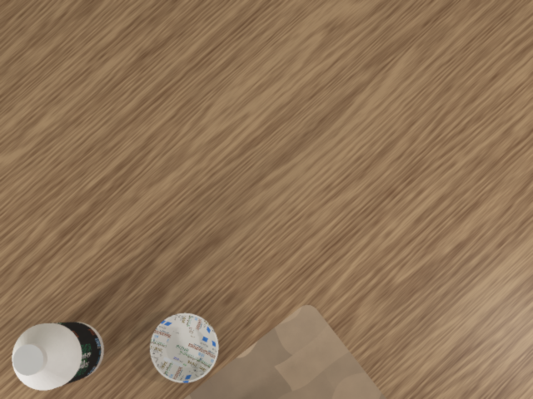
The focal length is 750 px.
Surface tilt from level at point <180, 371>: 50 deg
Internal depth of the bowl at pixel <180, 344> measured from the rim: 1.9 cm
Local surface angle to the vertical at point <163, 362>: 38 deg
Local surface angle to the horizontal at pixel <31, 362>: 0 deg
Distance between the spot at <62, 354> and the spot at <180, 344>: 17.1 cm
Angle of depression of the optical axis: 81 deg
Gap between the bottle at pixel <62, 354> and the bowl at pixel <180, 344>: 6.0 cm
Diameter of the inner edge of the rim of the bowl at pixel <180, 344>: 7.6 cm
